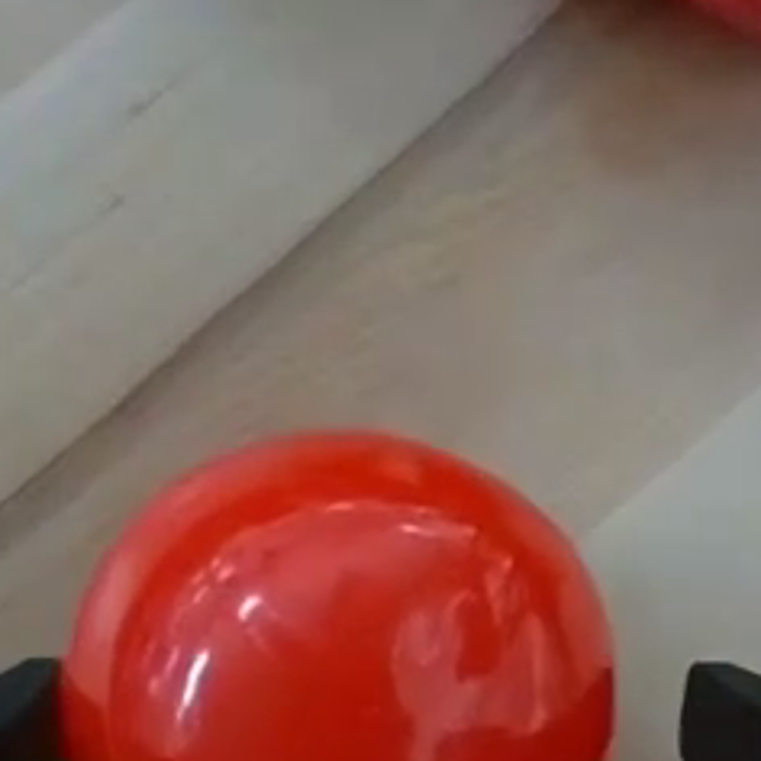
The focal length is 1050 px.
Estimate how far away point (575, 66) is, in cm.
13.1
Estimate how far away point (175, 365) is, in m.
0.13
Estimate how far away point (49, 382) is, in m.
0.13
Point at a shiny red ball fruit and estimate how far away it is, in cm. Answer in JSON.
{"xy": [336, 707], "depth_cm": 8.5}
